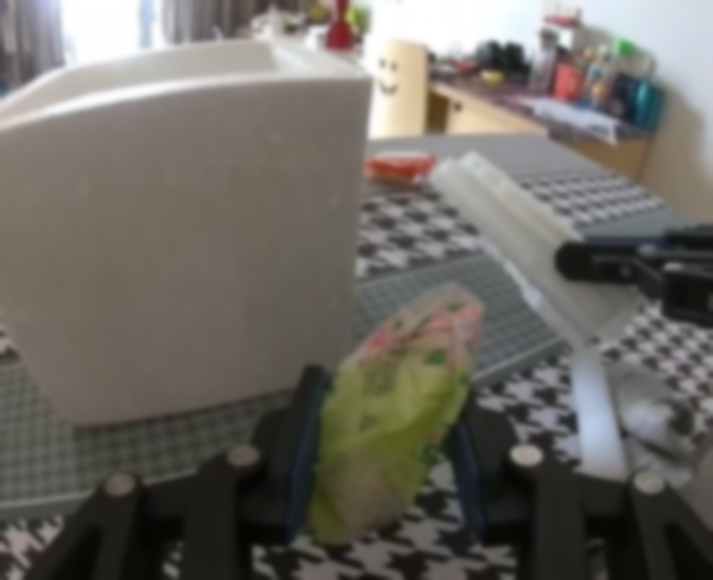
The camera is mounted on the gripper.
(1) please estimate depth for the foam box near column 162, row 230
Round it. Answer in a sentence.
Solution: The foam box near column 162, row 230 sits about 6in away.
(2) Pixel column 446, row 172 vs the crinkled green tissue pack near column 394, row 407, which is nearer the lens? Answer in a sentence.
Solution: The crinkled green tissue pack near column 394, row 407 is the nearer one.
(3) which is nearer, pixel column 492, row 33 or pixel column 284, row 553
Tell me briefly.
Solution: Pixel column 284, row 553.
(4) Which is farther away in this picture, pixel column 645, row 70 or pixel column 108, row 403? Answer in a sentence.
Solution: My answer is pixel column 645, row 70.
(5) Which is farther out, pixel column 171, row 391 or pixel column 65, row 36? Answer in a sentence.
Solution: Pixel column 65, row 36, it's more distant.
